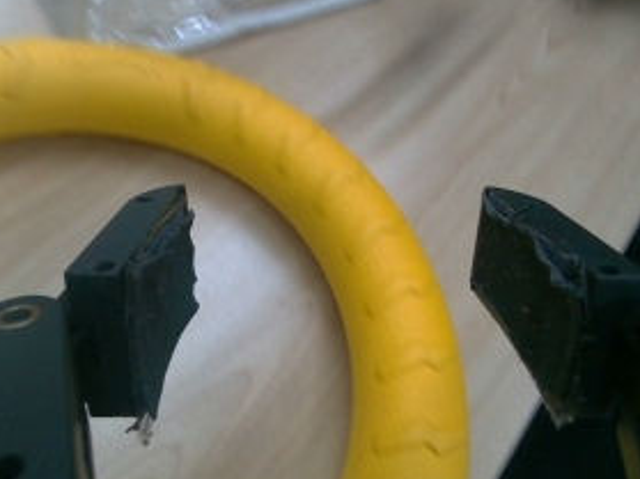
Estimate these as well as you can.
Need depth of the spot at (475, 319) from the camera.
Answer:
9.8 in
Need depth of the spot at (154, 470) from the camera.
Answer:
7.5 in
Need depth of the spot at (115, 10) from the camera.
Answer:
11.2 in
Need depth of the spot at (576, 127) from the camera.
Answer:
12.7 in
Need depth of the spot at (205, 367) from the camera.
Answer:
8.3 in
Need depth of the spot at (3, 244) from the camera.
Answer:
8.4 in
